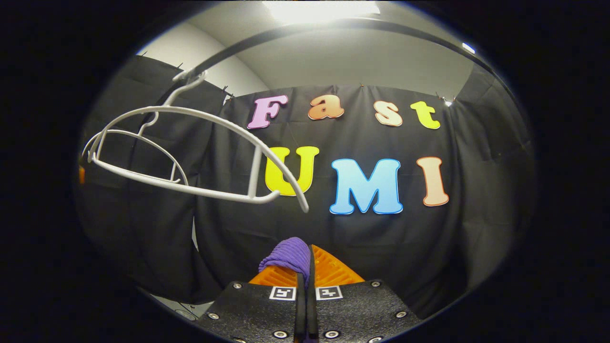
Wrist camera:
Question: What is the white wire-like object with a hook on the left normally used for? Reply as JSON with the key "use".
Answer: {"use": "hanging clothes"}

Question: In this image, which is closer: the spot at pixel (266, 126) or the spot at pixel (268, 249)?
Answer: the spot at pixel (268, 249)

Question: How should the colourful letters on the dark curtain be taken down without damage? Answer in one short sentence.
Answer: Hold each letter by its edges and ease it off the curtain gently.

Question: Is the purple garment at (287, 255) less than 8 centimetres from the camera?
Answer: no

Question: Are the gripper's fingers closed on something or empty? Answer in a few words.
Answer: Closed on purple fabric

